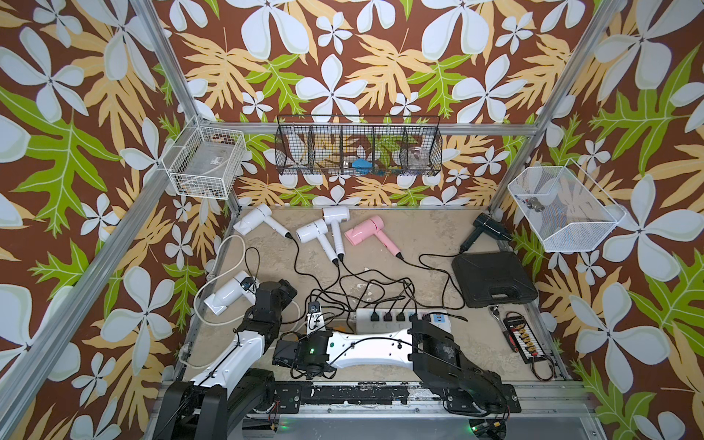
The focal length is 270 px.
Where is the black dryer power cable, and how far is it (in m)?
(459, 253), 1.072 m
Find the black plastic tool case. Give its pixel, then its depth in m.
(487, 279), 0.932 m
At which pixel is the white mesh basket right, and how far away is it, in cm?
(569, 211), 82.9 cm
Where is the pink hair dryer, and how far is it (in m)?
(372, 226), 1.093 m
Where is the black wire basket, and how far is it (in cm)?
(384, 146), 99.9 cm
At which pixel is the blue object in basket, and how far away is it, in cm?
(363, 167), 95.7 cm
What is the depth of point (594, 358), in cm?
74.6
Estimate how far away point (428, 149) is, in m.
0.997
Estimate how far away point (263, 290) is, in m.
0.678
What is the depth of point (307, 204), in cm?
126.8
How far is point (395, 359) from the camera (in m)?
0.493
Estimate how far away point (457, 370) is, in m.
0.533
